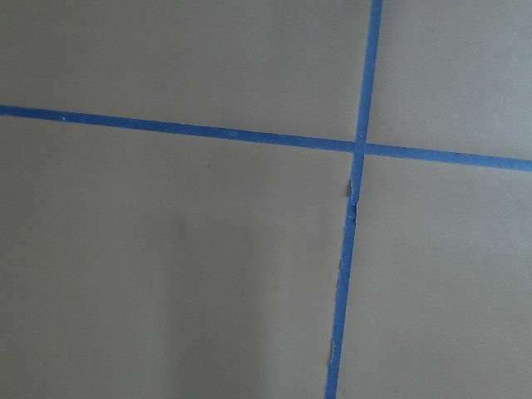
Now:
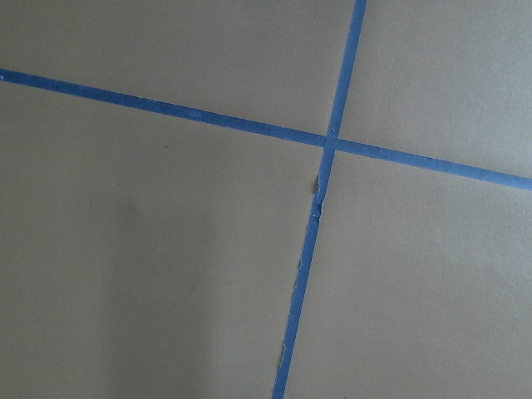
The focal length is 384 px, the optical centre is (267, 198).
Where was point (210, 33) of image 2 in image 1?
[240, 60]
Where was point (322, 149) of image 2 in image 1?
[351, 154]
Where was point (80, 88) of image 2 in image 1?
[130, 121]
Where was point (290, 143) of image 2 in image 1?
[321, 151]
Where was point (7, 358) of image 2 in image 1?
[81, 368]
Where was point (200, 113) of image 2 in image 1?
[237, 132]
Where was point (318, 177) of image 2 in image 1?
[351, 181]
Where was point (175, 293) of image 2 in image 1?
[227, 299]
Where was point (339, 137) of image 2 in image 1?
[367, 142]
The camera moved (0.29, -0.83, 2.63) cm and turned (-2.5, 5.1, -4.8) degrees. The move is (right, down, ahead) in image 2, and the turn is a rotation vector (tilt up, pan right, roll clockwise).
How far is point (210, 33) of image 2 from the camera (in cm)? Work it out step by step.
Match in image 1: (240, 60)
Lens distortion: small
With the camera's turn undone = (240, 60) rotated by (2.5, -5.1, 4.8) degrees = (217, 36)
Shift in x = 217 - 210 = 7 px, too small to triangulate
Estimated depth ~ 32.9 cm
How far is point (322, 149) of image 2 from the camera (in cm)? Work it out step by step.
Match in image 1: (351, 154)
Lens distortion: small
With the camera's turn undone = (351, 154) rotated by (2.5, -5.1, 4.8) degrees = (320, 143)
Shift in y = 143 - 149 = -6 px, too small to triangulate
Estimated depth ~ 33.7 cm
